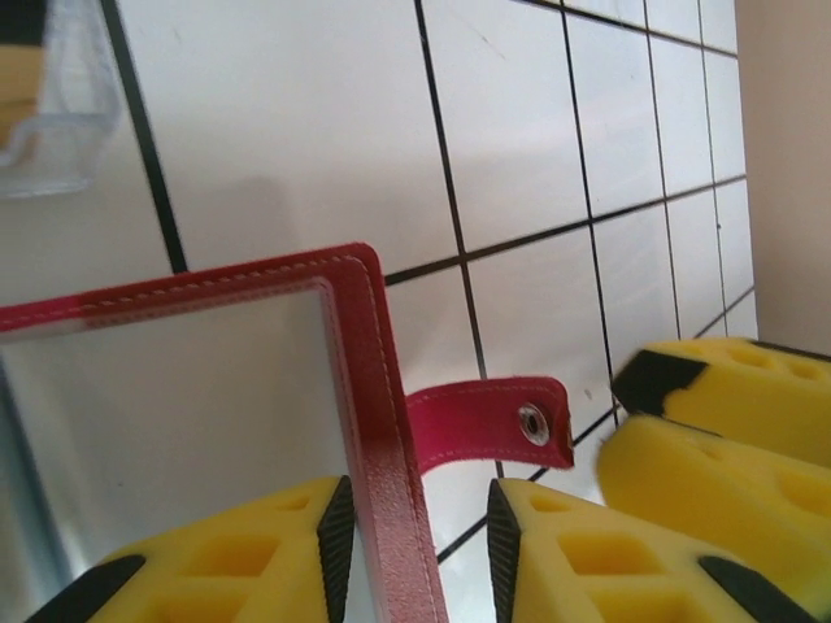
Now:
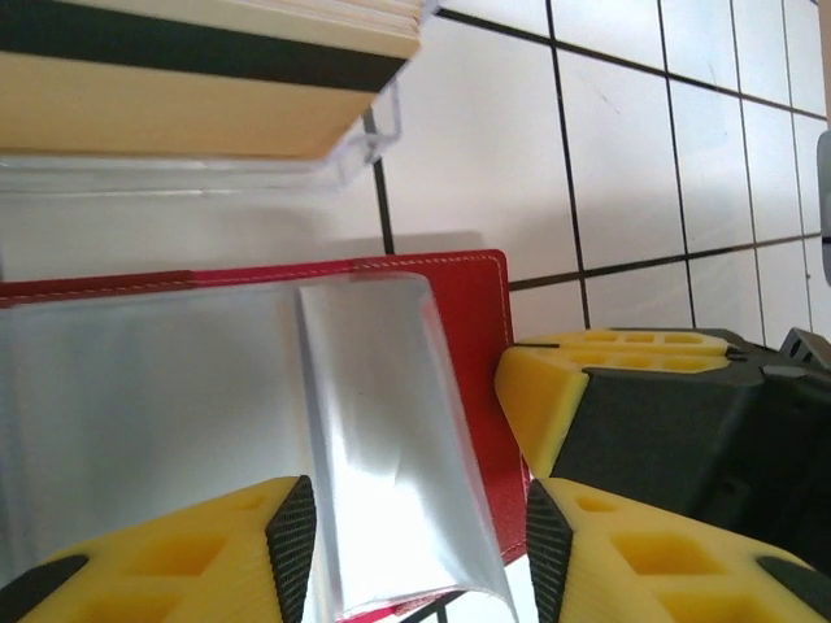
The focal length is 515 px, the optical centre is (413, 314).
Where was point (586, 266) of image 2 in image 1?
[468, 247]
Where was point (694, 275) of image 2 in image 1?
[599, 242]
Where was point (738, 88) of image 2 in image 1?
[645, 23]
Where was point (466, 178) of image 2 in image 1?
[295, 153]
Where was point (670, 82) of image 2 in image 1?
[567, 17]
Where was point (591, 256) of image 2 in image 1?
[472, 234]
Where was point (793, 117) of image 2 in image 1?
[704, 55]
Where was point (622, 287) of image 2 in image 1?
[515, 265]
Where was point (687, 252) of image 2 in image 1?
[591, 216]
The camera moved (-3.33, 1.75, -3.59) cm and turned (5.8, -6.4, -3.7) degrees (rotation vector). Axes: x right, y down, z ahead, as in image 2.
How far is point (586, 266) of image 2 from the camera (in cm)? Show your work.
Match in image 1: (468, 247)
Lens distortion: small
Without the rotation = (468, 247) rotated by (-5.8, 6.4, 3.7) degrees = (529, 304)
Shift in x = 529 - 586 = -57 px
Pixels from centre = 529 - 413 = 116 px
Depth = (focal length × move right - pixels from centre × move ahead) / shift = (515 × (-3.33) - 116 × (-3.59)) / (-57) = (-1714.95 - (-416.44)) / (-57) = -1298.51 / (-57) = 22.8 cm
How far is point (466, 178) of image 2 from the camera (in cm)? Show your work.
Match in image 1: (295, 153)
Lens distortion: small
Without the rotation = (295, 153) rotated by (-5.8, 6.4, 3.7) degrees = (365, 206)
Shift in x = 365 - 466 = -101 px
Pixels from centre = 365 - 413 = -48 px
Depth = (focal length × move right - pixels from centre × move ahead) / shift = (515 × (-3.33) - (-48) × (-3.59)) / (-101) = (-1714.95 - 172.32) / (-101) = -1887.27 / (-101) = 18.7 cm
